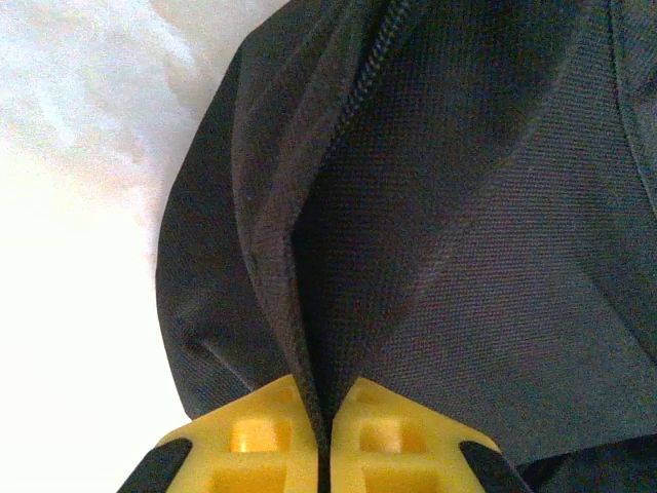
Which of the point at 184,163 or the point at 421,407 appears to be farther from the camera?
the point at 184,163

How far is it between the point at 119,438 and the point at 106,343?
0.041 metres

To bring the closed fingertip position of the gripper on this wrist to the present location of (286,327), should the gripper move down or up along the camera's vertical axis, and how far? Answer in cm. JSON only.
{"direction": "up", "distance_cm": 2.0}

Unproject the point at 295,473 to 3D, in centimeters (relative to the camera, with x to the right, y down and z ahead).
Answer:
(-0.4, 3.1, 5.5)

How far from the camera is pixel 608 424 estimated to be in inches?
8.56

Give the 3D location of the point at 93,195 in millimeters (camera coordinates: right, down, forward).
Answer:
(-78, -19, 137)

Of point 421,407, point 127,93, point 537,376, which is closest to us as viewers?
point 421,407

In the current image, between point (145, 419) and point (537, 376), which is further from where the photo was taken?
point (537, 376)

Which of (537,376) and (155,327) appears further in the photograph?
(537,376)

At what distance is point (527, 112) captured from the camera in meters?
0.117

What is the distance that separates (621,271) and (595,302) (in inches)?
0.83

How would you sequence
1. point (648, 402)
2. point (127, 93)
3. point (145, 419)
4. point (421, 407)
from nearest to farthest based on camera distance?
point (421, 407)
point (127, 93)
point (145, 419)
point (648, 402)

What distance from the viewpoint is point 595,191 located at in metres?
0.185

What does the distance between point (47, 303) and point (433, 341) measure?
0.144m

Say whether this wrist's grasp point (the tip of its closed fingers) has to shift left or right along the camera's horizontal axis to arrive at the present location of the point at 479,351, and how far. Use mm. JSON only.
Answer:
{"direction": "right", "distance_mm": 68}

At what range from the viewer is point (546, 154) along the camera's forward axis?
0.170 meters

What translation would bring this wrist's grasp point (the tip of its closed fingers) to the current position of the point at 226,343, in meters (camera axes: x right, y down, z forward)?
(-0.035, 0.000, 0.052)

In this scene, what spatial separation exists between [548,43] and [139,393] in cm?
19.0

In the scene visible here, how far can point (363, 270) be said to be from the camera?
0.089m

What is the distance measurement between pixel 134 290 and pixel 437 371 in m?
0.125

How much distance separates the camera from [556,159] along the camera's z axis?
0.568ft

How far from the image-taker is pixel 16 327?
5.33 inches

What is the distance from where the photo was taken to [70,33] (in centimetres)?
12.5

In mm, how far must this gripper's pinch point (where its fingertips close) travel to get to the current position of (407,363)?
75

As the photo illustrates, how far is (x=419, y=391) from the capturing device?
165 mm

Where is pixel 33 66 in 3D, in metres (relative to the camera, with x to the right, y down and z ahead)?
(-0.089, -0.057, 0.123)

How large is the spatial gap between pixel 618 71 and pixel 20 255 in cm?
24.1
